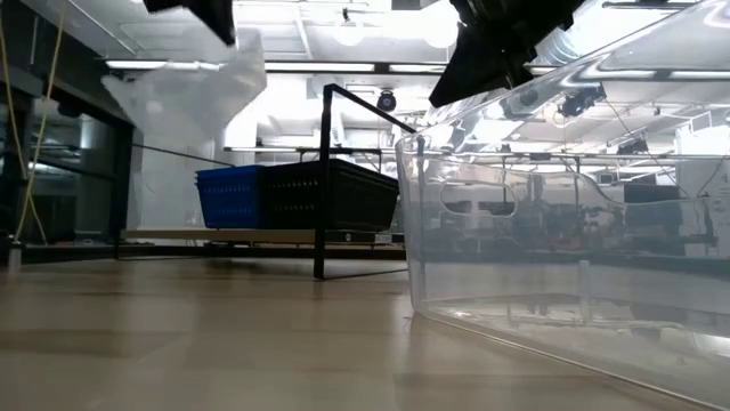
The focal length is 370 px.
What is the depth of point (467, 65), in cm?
37.1
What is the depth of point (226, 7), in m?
0.562
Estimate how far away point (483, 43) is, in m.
0.342
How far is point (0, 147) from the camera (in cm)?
41.9
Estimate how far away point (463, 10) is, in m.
0.412
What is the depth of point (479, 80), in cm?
38.1
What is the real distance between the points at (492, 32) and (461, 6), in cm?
8.9
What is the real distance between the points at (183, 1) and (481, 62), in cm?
38.7
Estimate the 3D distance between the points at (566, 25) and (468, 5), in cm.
10.1
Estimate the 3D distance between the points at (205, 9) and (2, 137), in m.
0.306
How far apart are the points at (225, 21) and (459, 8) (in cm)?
35.6
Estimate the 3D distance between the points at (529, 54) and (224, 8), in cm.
44.9
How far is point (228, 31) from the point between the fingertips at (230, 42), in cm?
2.0
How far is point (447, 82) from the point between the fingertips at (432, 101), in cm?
2.5
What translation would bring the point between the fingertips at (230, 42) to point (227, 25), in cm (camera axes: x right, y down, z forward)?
0.1, -1.9, -1.7
